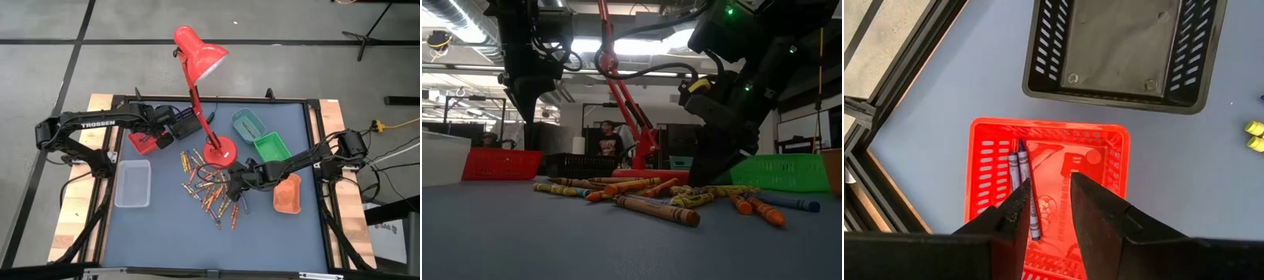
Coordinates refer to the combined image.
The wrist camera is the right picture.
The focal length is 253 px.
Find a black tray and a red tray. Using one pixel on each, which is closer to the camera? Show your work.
Black tray: at (1120, 47), depth ≈ 20.5 cm
Red tray: at (1003, 155), depth ≈ 23.0 cm
Compare the depths: 20.5 < 23.0
Answer: black tray
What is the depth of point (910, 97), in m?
0.29
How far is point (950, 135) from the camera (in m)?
0.27
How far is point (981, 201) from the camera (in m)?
0.21
